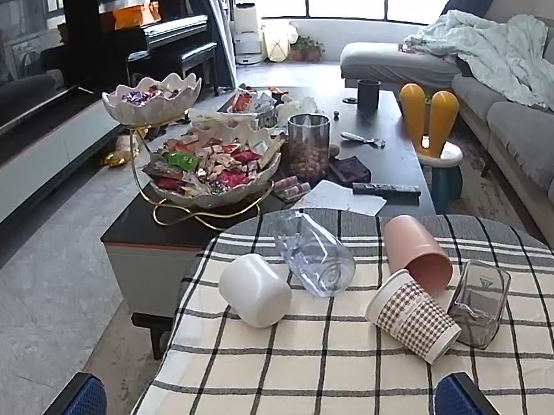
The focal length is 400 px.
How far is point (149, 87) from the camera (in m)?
0.76
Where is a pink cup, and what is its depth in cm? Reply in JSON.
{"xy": [410, 242], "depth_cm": 46.9}
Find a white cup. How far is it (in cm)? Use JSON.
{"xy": [259, 295], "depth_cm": 43.1}
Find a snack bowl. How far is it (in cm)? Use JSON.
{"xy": [157, 111], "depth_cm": 65.5}
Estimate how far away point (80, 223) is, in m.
1.64
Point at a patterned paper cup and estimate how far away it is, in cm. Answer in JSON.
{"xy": [403, 310], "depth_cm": 40.1}
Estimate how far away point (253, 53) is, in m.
4.28
